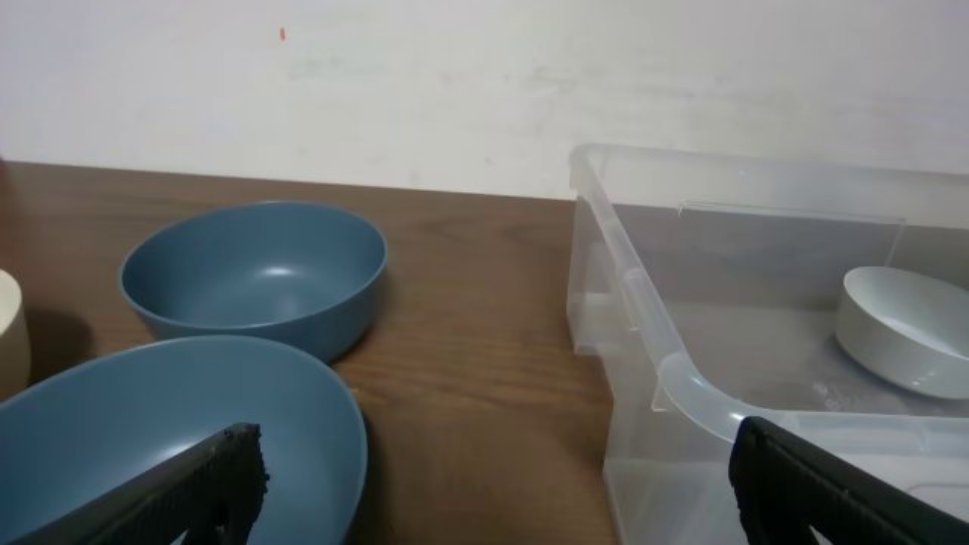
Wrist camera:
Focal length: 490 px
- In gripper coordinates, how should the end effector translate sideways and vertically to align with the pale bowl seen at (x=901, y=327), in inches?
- right: 11.9 in, down: 4.7 in
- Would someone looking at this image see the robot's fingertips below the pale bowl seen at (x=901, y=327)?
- yes
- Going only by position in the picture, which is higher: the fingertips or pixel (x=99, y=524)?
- the fingertips
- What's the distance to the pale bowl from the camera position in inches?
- around 14.0 in
